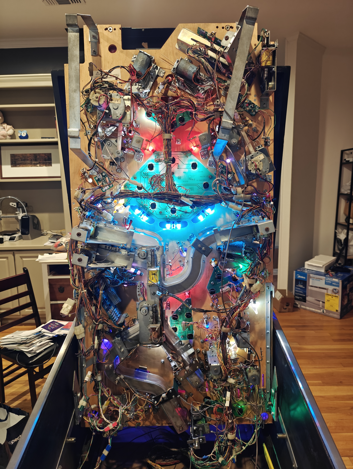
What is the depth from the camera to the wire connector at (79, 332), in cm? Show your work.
Opposite edges: (79, 324), (79, 339)
Actual span across the line of sight ≈ 4.2 cm
Span in the image = 339 - 324 = 15 px
Focal length ≈ 330 px
Depth = focal length · actual span / span in the image = 330 · 4.2 / 15 = 92.4 cm
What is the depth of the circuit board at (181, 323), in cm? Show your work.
Opposite edges: (187, 298), (191, 343)
Actual span across the line of sight ≈ 13.6 cm
Span in the image = √((191 - 187)² + (343 - 298)²) = 45 px
Depth = focal length · actual span / span in the image = 330 · 13.6 / 45 = 99.7 cm
